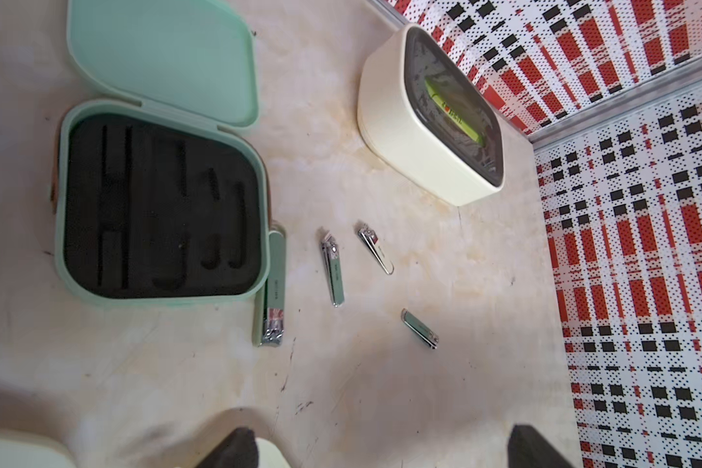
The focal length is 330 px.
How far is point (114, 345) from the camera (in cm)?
17.3
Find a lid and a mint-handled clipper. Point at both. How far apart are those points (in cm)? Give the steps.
Lid: pixel (160, 42), depth ~ 21.1 cm
Mint-handled clipper: pixel (271, 296), depth ~ 22.7 cm
Gap in the image plane ~ 16.8 cm
Depth gap = 22.7 - 21.1 = 1.6 cm
Straight-line distance = sqrt(gap in the image plane**2 + depth gap**2) = sqrt(16.8**2 + 1.6**2) = 16.9 cm
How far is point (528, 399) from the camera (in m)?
0.50
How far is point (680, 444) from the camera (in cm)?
58.3
